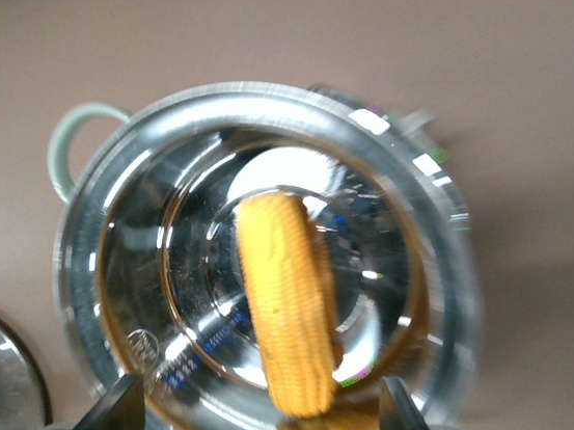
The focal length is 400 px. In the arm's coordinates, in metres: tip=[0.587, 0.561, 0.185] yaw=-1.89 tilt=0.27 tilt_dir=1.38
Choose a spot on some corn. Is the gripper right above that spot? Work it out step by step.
Corn: pixel (288, 280)
Where the gripper would land: (303, 329)
Error right in the picture ≈ -0.008 m
Error up in the picture ≈ 0.028 m
Picture right, in the arm's axes = (cos(yaw), sin(yaw)) = (cos(-1.89), sin(-1.89)) = (-0.314, -0.949)
Picture up, in the arm's axes = (-sin(yaw), cos(yaw)) = (0.949, -0.314)
Move = error right · picture right + error up · picture up = -0.008 · (-0.314, -0.949) + 0.028 · (0.949, -0.314) = (0.029, -0.001) m
Goal = tip + move = (0.587, 0.561) + (0.029, -0.001) = (0.616, 0.560) m
Length of the move = √(0.029² + (-0.001)²) = 0.029 m
Lined up (within 0.02 m)? 0.029 ≥ 0.02, so no
